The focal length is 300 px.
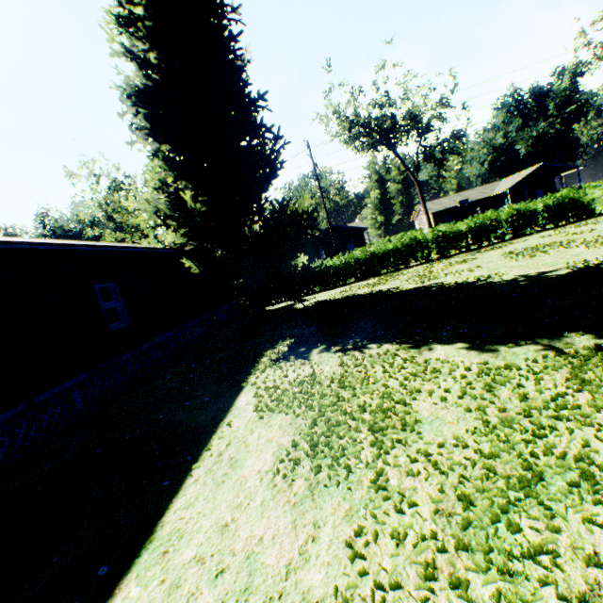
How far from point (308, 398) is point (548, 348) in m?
4.07

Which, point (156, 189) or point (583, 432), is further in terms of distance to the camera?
point (156, 189)

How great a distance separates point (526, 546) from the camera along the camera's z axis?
212 centimetres

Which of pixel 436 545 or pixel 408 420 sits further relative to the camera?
pixel 408 420

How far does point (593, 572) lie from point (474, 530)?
68 centimetres

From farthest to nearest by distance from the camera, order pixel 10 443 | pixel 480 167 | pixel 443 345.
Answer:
pixel 480 167 → pixel 10 443 → pixel 443 345

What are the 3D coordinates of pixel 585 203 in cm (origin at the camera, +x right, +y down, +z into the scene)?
(1901, -652, 2017)

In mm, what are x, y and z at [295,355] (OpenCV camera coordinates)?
(-171, 1512, 8414)

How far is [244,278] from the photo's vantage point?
50.0ft

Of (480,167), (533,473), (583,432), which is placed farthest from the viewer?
(480,167)

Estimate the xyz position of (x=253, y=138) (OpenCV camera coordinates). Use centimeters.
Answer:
(-204, -702, 1295)

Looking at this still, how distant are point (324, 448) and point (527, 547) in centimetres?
223

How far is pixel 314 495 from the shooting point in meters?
3.26

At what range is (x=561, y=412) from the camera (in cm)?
343

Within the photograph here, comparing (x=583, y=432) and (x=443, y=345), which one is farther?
(x=443, y=345)

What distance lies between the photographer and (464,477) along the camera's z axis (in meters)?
2.88

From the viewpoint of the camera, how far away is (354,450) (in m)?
3.71

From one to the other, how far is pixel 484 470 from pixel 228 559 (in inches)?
102

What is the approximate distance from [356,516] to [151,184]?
543 inches

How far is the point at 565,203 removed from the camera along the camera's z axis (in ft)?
66.2

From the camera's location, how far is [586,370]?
4039 mm

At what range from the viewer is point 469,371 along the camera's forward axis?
16.0 feet

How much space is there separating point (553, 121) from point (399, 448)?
264 ft
